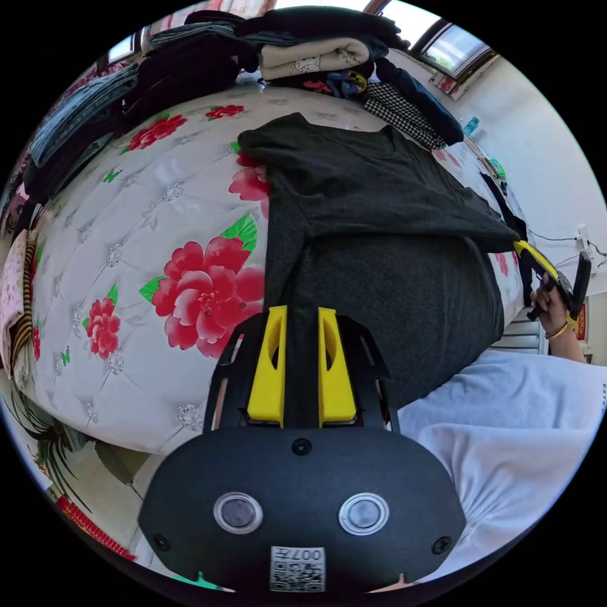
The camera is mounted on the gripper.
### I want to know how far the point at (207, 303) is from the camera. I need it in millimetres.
168 millimetres.

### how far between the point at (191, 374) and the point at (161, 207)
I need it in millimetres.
217 millimetres.

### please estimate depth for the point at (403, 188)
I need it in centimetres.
24.0 centimetres.

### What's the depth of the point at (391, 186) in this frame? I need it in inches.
9.2 inches.

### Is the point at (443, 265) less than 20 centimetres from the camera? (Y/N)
N.

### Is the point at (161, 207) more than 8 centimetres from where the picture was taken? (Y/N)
Y.

